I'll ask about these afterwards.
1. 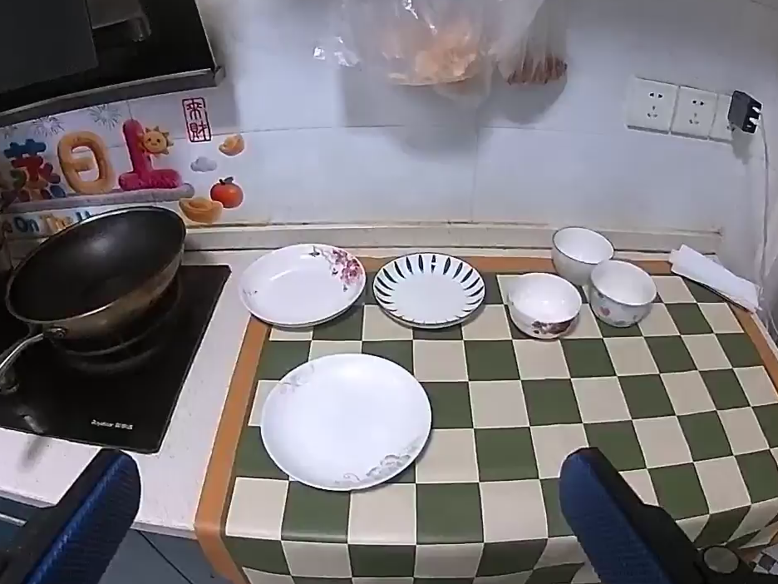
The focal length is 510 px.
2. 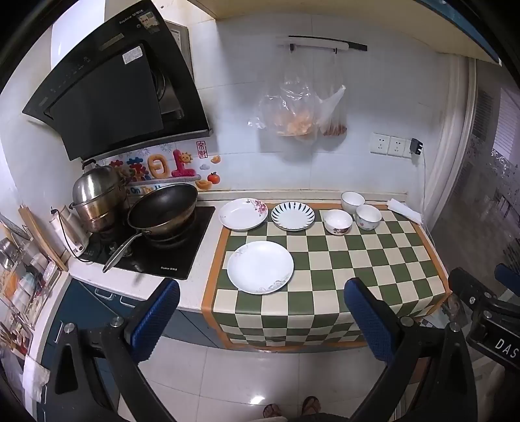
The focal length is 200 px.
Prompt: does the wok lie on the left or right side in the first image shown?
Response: Left.

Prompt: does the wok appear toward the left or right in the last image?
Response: Left.

